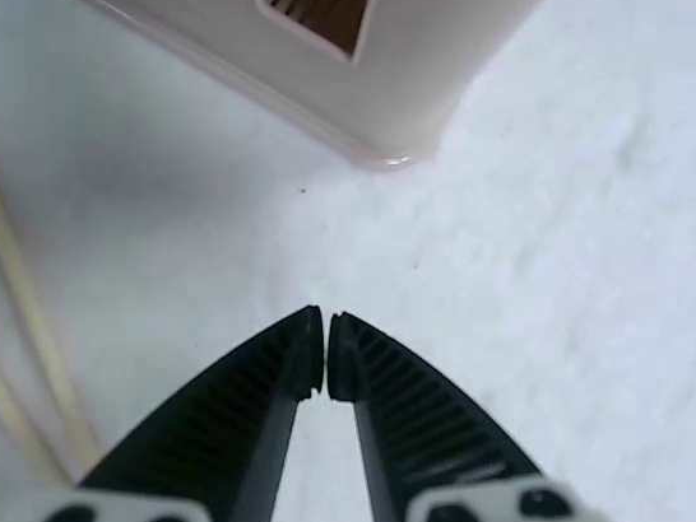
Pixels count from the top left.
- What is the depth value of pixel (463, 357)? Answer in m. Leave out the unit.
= 0.183
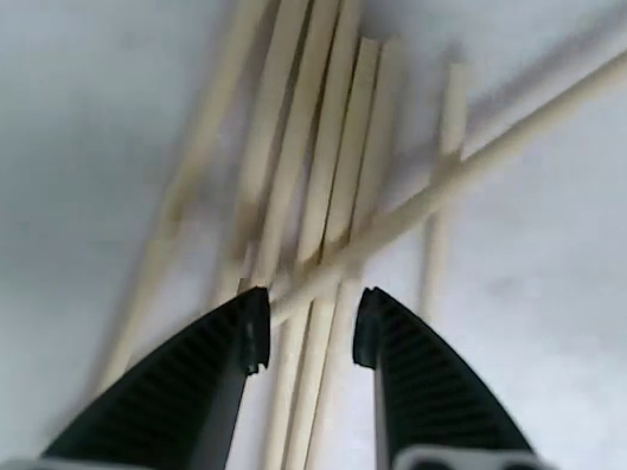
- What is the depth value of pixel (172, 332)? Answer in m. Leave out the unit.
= 0.153
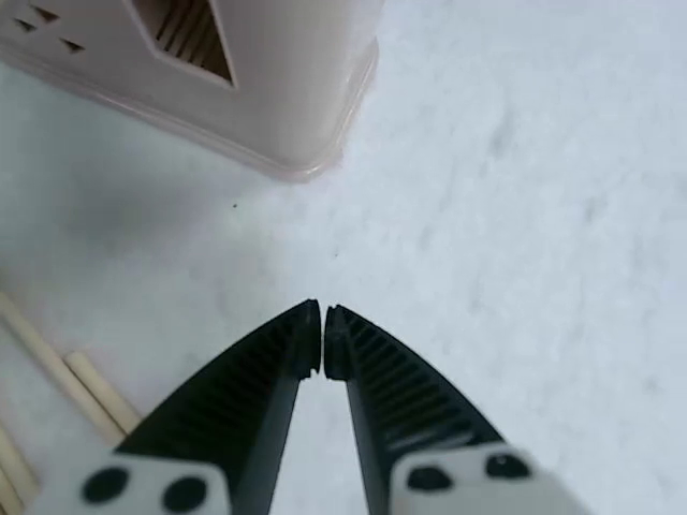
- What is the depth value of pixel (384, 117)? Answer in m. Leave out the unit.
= 0.197
